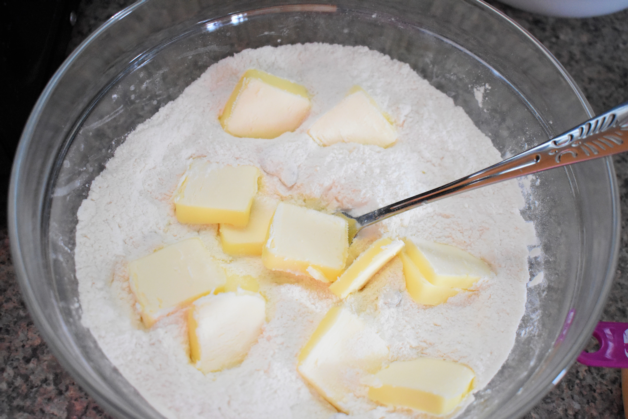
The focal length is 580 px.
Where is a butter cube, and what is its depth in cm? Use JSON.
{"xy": [341, 357], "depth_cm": 23.2}
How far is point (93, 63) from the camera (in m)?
0.255
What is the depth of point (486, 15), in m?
0.270
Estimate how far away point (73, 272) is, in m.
0.241
